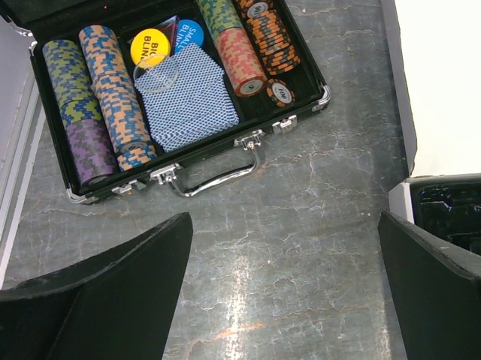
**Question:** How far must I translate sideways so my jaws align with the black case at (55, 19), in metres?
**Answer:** 0.269 metres left

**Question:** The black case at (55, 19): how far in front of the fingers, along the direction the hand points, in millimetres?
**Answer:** 305 millimetres

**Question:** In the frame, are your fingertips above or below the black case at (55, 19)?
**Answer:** below

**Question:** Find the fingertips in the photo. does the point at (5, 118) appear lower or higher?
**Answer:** higher

